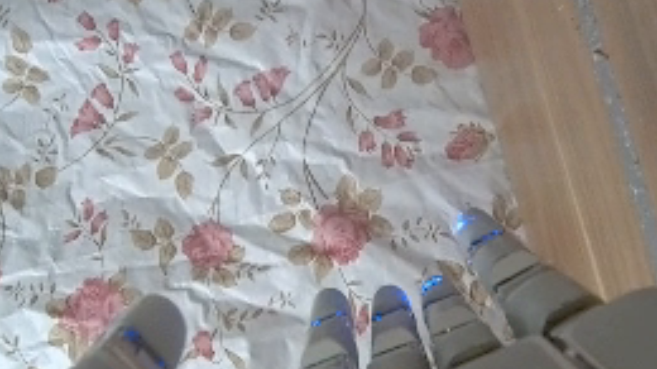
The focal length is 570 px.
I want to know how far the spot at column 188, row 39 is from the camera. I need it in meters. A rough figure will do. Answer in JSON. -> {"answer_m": 0.58}
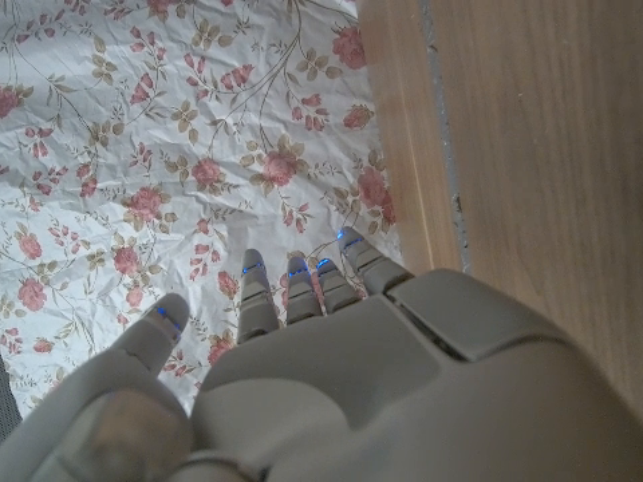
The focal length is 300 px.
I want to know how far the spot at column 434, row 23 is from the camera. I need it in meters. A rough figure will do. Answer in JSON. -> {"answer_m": 0.23}
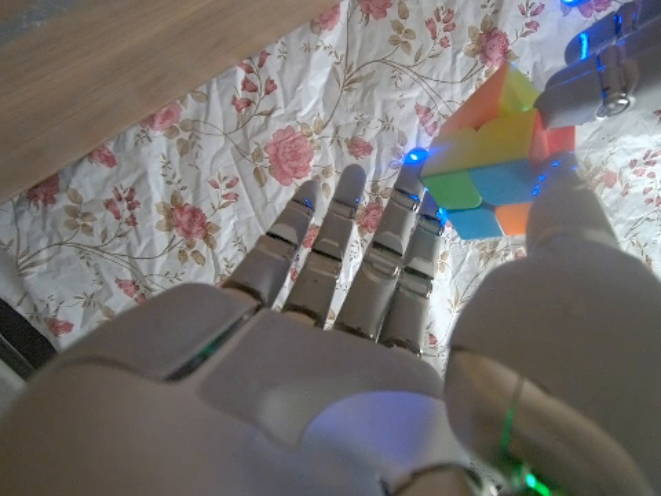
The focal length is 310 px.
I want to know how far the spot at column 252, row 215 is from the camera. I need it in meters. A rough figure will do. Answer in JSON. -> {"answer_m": 0.56}
